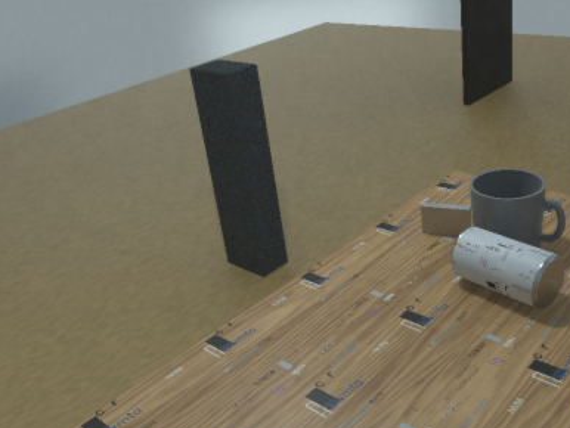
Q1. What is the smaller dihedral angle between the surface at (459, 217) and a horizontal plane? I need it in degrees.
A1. 90°

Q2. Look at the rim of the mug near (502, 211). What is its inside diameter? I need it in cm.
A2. 9 cm

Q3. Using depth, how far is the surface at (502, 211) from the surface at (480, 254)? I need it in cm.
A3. 8 cm

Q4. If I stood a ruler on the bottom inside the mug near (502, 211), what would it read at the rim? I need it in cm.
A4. 9 cm

